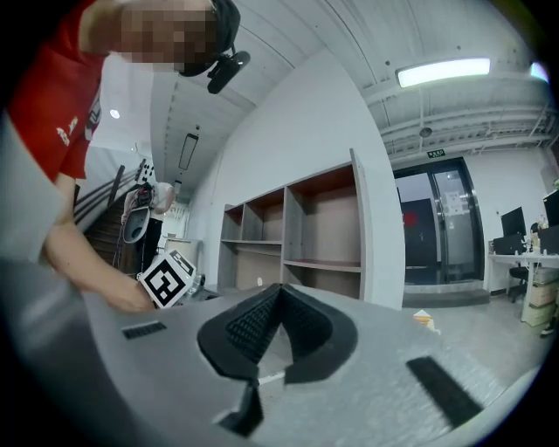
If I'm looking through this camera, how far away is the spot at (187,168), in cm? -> Roughly 242.1 centimeters.
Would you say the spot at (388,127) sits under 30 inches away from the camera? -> No
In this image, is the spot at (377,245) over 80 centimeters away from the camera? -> No
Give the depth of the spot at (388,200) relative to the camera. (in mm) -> The depth is 347 millimeters.
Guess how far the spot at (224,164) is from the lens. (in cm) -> About 177.6 centimeters.
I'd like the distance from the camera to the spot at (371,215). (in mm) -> It's 377 millimeters away.
